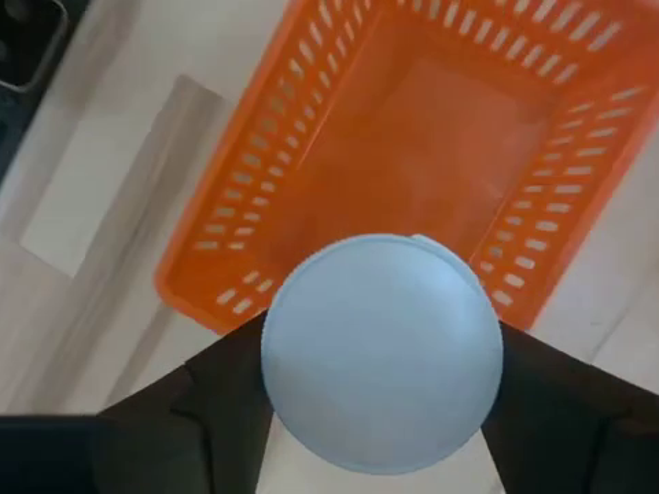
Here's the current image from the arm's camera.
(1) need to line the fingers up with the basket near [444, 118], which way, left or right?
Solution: Right.
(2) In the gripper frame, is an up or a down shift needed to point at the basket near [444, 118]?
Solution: Up.
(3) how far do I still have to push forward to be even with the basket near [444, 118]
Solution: Approx. 0.099 m.
